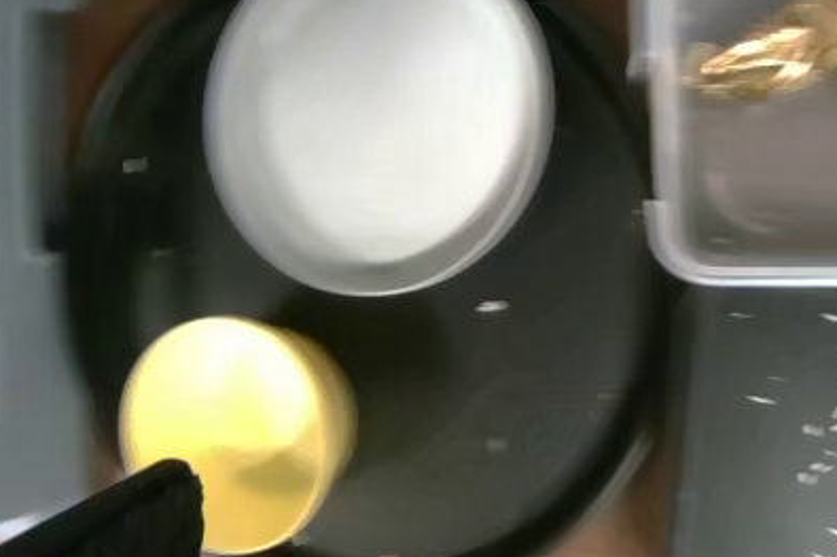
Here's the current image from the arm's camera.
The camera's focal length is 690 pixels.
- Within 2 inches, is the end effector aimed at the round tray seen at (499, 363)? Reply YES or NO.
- NO.
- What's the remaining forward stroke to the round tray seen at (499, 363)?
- 9.0 inches.
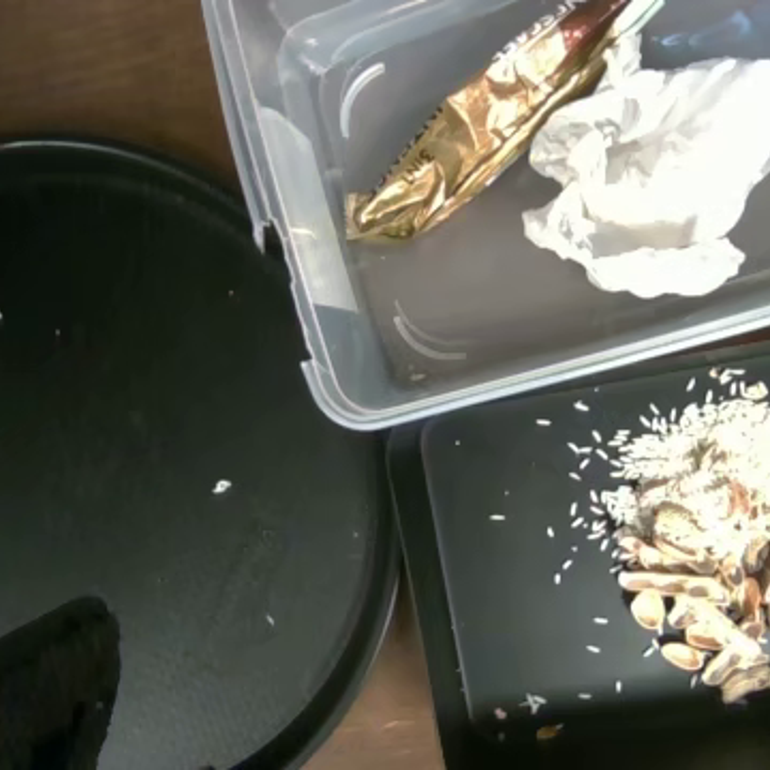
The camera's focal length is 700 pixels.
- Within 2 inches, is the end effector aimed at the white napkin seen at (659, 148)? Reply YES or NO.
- NO.
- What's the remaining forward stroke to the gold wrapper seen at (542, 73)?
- 10.2 inches.
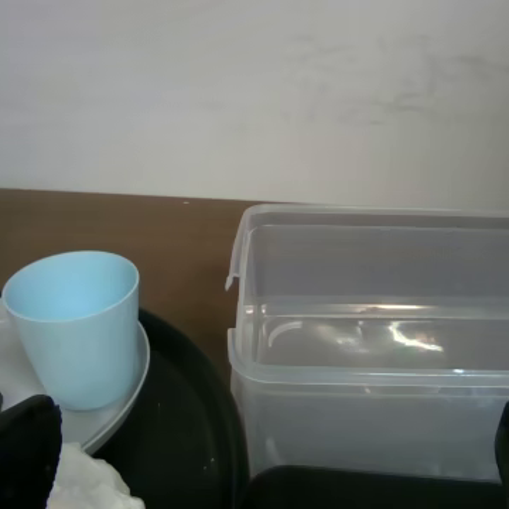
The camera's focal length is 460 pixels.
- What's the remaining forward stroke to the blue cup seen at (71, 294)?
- 7.4 inches.
